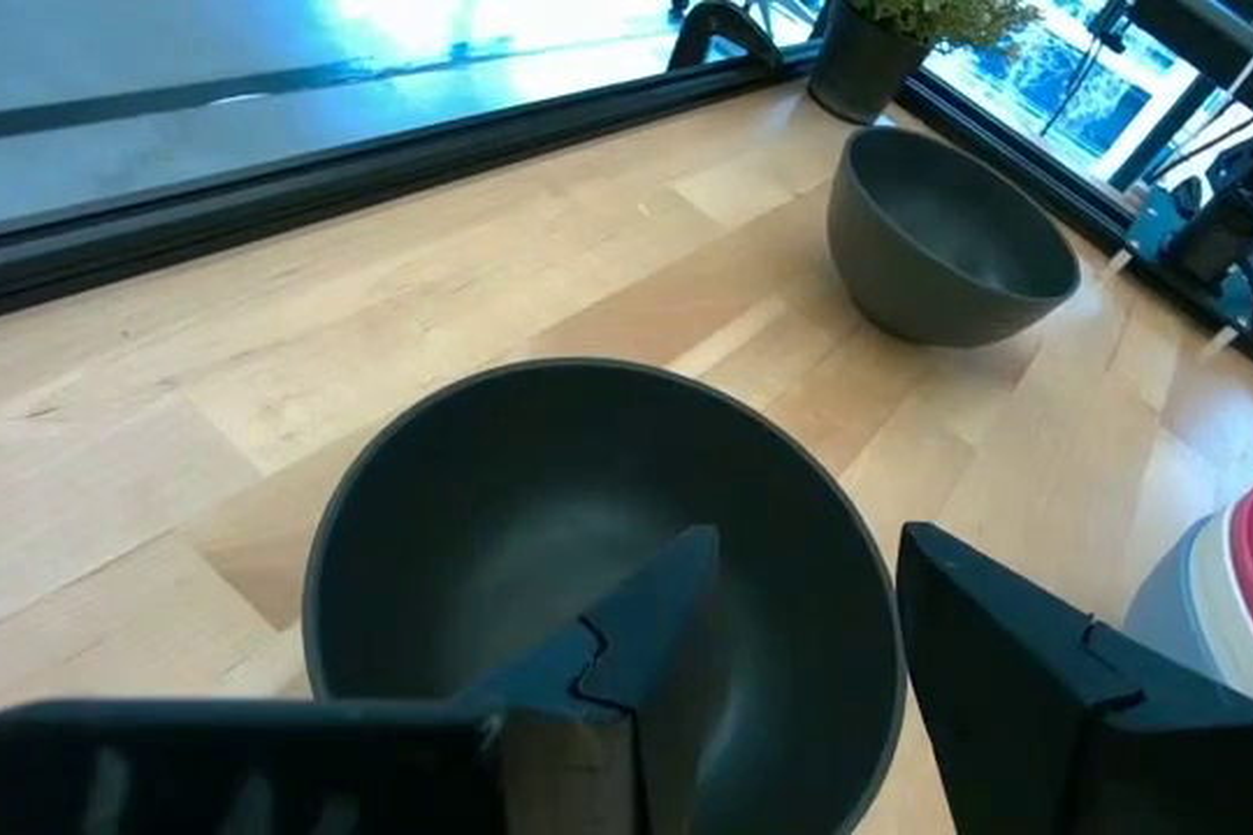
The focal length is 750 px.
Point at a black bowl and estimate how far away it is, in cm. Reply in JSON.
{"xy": [945, 221], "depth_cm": 49.1}
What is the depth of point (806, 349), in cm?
41.1
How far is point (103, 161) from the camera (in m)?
1.394
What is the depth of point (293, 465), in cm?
25.6
